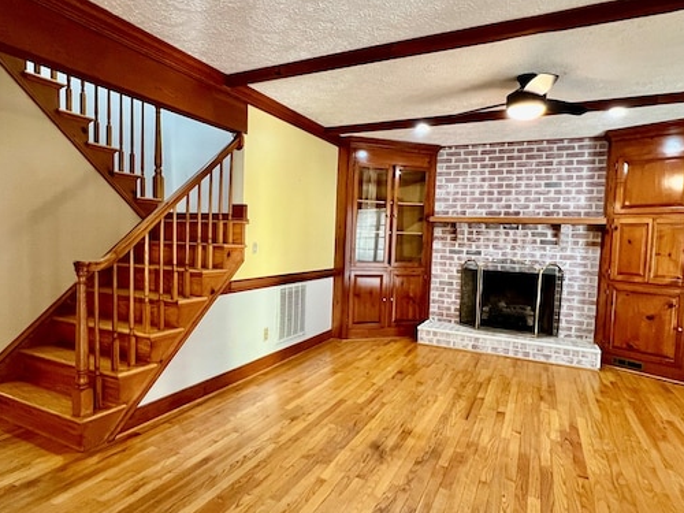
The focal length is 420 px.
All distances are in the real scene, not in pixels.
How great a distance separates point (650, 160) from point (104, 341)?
507cm

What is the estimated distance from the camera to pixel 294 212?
425 cm

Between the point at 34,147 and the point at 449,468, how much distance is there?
11.3ft

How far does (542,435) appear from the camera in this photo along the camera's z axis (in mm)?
2861

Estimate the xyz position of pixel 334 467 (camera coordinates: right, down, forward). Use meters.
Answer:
(-0.05, 1.18, 2.35)

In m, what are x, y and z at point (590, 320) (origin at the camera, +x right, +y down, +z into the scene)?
(2.72, 0.71, 4.77)

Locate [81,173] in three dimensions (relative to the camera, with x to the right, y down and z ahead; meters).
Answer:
(-2.05, -0.66, 3.25)

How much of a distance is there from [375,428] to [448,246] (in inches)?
122

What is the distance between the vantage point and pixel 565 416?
318 cm

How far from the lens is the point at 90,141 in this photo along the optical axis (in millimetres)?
3573

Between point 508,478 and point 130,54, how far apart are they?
3.18 m

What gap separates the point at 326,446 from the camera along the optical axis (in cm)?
257

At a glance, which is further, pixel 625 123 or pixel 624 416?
pixel 625 123

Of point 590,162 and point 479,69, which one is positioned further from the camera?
point 590,162

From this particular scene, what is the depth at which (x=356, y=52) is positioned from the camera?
2636mm

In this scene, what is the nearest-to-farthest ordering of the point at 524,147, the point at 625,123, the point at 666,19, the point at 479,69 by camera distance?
the point at 666,19 < the point at 479,69 < the point at 625,123 < the point at 524,147

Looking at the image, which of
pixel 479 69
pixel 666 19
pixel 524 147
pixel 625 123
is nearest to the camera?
pixel 666 19

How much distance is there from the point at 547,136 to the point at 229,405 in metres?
4.23

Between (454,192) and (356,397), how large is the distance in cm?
309

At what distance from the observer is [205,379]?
3.21m

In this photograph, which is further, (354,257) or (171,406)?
(354,257)

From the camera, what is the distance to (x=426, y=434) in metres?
2.81

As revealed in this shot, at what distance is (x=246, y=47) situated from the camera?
2.60 meters
